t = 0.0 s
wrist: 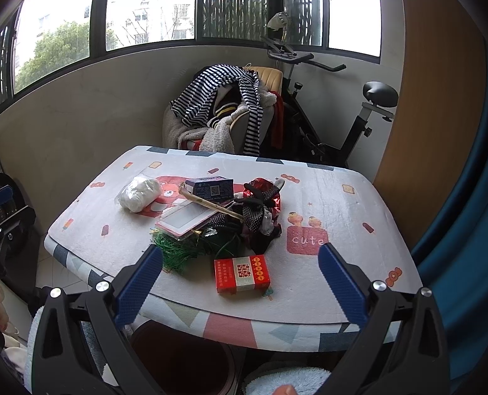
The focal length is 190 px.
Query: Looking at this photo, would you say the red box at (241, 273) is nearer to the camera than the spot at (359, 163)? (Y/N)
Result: Y.
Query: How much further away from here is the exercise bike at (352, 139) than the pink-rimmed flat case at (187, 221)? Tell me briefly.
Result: Roughly 21.2 in farther from the camera.
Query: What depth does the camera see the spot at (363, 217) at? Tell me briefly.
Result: Somewhere near 17.2 in.
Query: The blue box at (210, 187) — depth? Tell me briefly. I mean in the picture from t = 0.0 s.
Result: About 14.6 in.
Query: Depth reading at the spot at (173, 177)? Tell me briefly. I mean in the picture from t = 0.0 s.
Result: Approximately 22.3 in.
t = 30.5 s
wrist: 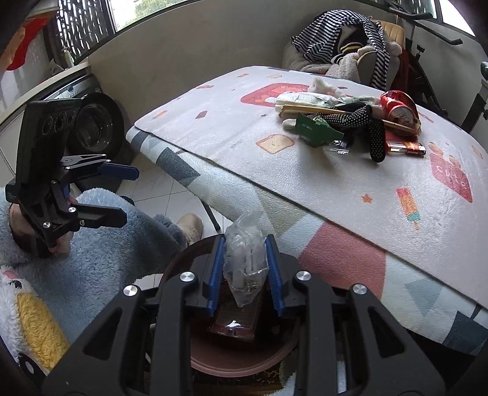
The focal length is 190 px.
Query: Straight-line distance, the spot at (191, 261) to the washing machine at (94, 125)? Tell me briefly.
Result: It's about 49.2 in.
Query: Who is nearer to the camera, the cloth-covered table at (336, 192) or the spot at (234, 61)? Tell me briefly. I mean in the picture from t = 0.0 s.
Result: The cloth-covered table at (336, 192) is closest.
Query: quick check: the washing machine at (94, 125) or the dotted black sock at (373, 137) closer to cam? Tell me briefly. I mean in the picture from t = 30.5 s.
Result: Should be the dotted black sock.
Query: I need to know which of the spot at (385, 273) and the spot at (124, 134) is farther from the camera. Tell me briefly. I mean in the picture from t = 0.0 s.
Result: My answer is the spot at (124, 134).
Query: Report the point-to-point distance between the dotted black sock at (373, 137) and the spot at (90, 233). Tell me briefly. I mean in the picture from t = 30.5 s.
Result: I'd say 17.0 in.
